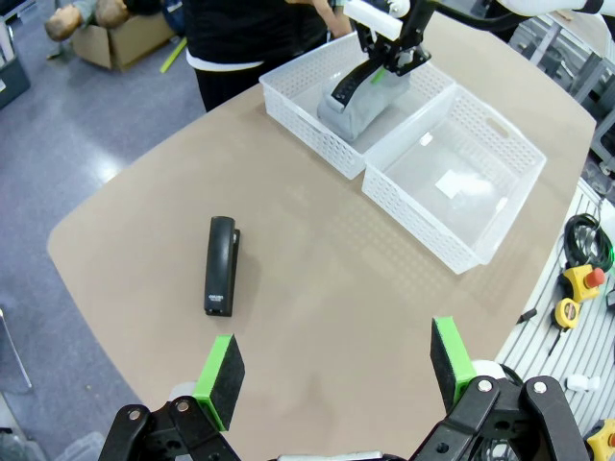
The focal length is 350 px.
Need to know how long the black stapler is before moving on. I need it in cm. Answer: About 11.8 centimeters.
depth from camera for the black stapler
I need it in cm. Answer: About 40.1 centimeters.
